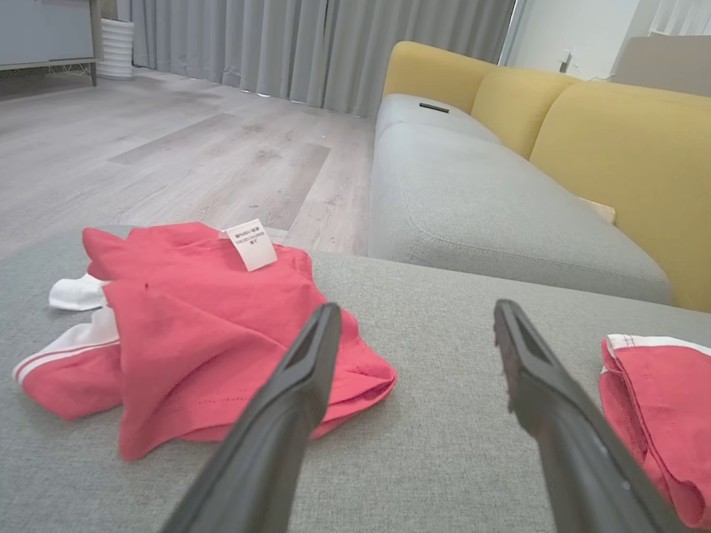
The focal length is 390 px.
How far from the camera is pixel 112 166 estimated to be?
1537mm

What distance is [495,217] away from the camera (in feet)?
2.295

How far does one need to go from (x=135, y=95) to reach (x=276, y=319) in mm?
2908

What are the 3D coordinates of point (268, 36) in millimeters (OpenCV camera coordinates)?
(-708, -1901, 3375)

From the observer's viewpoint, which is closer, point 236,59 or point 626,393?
point 626,393

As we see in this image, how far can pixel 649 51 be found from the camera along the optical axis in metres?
1.373

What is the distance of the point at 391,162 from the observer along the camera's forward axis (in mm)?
1054

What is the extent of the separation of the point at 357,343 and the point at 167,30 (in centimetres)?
400.3

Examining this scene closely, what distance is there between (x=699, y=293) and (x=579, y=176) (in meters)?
0.612

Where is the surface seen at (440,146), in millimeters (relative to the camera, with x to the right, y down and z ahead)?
(253, -359, 1147)

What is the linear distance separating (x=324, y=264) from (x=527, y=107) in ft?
5.357

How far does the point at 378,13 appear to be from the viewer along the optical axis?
324.6cm

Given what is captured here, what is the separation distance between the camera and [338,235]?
1.347 m

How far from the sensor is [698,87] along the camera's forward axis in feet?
3.606

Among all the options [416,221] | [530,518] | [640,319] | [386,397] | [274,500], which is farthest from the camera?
[416,221]

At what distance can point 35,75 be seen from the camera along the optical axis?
8.403 feet

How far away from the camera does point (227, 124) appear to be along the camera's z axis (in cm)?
240.9

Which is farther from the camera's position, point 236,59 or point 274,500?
point 236,59

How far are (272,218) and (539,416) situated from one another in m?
1.352

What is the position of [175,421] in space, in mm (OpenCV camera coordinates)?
(-89, 78, 204)

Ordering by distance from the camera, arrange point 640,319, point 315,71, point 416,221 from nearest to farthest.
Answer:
point 640,319, point 416,221, point 315,71

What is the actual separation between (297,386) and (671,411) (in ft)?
0.885
